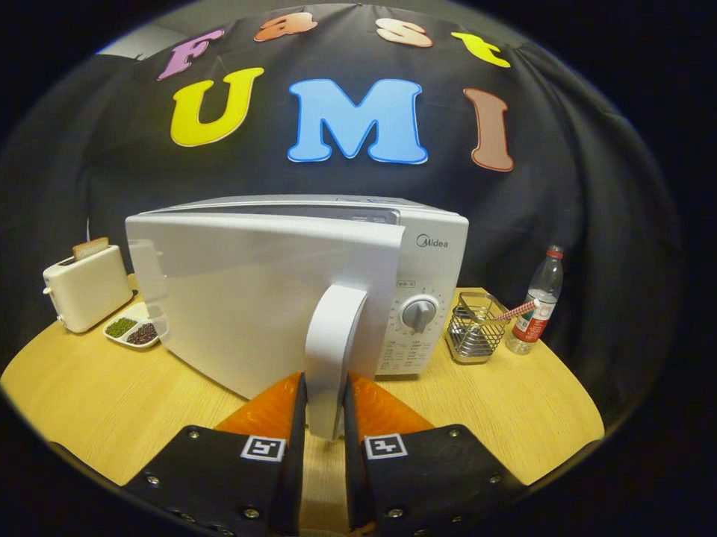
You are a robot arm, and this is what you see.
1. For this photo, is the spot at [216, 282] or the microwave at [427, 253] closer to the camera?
The spot at [216, 282].
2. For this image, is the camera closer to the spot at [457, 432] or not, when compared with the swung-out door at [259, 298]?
Yes.
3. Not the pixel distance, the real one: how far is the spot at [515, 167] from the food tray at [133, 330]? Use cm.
98.0cm.
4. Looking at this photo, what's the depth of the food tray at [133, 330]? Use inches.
12.0in.
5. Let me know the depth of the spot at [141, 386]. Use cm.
19.0cm.
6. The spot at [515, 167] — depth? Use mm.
494mm.
